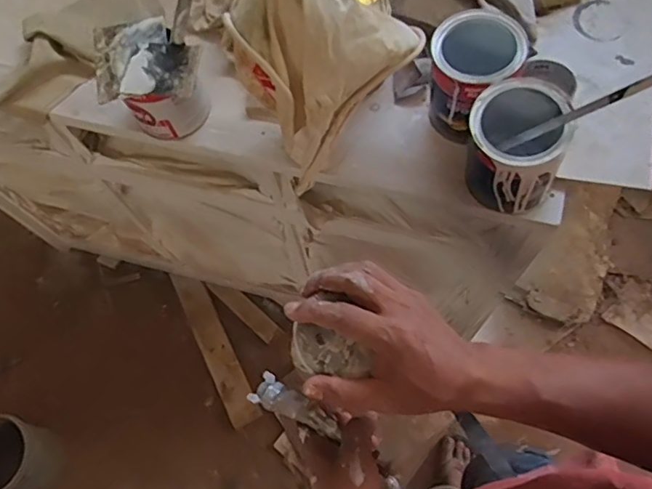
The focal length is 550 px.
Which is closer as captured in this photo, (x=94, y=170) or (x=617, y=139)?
(x=617, y=139)

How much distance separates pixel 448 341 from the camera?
1.359 feet

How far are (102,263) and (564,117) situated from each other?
4.718 ft

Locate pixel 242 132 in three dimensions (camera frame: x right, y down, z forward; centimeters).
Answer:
(-11.7, -15.7, 78.3)

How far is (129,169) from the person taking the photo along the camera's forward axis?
1.015 metres

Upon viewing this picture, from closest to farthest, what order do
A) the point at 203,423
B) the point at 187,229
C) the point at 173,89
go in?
the point at 173,89, the point at 187,229, the point at 203,423

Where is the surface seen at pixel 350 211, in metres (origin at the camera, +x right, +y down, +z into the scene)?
(0.041, -0.056, 0.927)

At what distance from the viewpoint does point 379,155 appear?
0.740 m

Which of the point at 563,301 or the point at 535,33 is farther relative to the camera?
the point at 563,301

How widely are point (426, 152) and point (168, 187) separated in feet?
1.758

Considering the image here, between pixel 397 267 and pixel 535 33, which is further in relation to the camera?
pixel 397 267

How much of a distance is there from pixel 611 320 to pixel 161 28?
4.456 feet

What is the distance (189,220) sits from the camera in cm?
116.6

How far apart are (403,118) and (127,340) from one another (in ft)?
3.828

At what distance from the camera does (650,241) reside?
1.576 m

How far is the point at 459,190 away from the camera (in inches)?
28.37

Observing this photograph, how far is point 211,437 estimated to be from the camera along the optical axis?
58.11 inches

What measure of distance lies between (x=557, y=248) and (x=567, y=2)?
864 millimetres

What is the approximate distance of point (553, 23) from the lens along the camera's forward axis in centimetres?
79.1

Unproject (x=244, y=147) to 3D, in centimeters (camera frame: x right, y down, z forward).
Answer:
(-11.4, -13.6, 77.9)

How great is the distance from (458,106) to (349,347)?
385mm

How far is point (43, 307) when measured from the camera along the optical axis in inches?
65.37

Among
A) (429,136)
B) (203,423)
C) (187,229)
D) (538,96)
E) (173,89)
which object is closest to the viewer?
(538,96)
